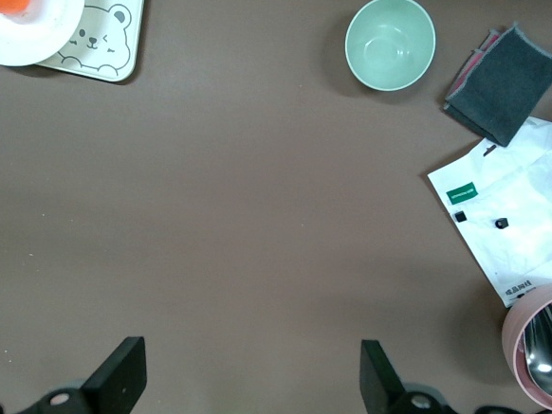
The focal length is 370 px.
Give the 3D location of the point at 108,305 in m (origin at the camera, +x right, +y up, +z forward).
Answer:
(-0.287, -0.170, 0.627)

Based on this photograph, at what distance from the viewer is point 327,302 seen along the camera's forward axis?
61.0cm

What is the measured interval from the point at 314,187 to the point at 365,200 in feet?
0.274

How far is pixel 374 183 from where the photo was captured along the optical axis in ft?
1.882

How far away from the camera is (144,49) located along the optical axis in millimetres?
556

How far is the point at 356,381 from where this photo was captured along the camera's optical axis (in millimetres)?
632

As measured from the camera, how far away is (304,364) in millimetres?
631

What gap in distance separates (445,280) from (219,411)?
459mm

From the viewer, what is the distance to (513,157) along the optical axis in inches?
21.71

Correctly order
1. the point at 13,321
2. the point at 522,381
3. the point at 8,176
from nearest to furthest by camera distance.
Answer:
the point at 522,381, the point at 8,176, the point at 13,321

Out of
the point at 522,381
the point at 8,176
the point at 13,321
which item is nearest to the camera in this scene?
the point at 522,381

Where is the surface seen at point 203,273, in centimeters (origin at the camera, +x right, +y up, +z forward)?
(-12.1, -11.1, 61.1)

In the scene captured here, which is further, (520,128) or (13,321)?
(13,321)

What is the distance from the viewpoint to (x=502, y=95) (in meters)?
0.530

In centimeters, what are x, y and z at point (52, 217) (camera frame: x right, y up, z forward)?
(-36.8, -1.7, 60.5)

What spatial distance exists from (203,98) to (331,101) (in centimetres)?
19.4

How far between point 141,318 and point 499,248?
60.5cm

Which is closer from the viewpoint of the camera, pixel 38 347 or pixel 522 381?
pixel 522 381

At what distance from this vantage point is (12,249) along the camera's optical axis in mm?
615

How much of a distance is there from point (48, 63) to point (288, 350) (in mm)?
599

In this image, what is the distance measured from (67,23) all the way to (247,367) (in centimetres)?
61.9

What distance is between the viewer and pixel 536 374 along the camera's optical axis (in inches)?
21.11

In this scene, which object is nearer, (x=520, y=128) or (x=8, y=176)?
(x=520, y=128)
